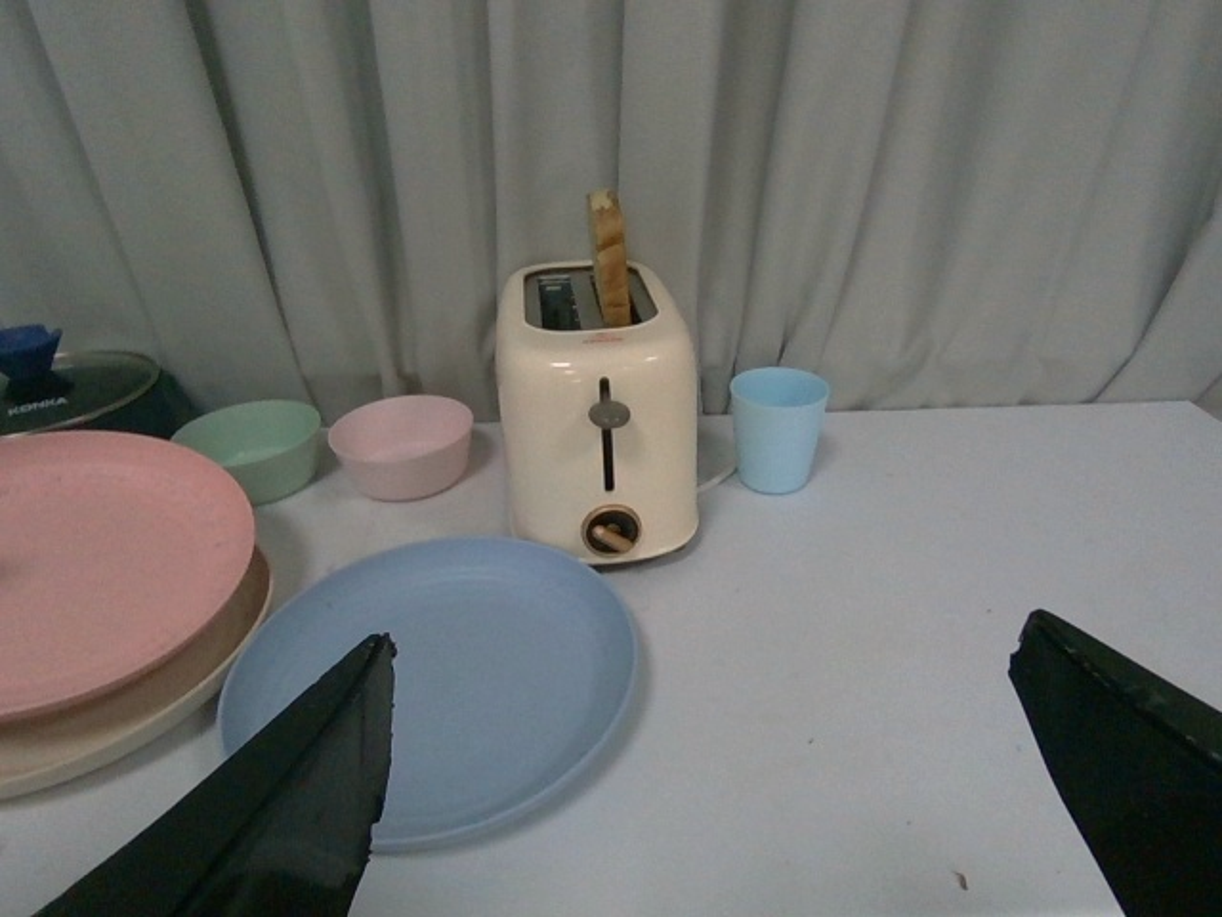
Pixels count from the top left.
**Question:** Need the toaster's length.
**Answer:** 206 mm

**Question:** Grasp planning: width of the toaster?
**Answer:** 125 mm

**Question:** Does the pink bowl measure less than 200 mm from side to side? (yes/no)
**Answer:** yes

**Question:** Distance from camera: which is greater, the beige plate @ (48, 749) or the pink bowl?
**Answer:** the pink bowl

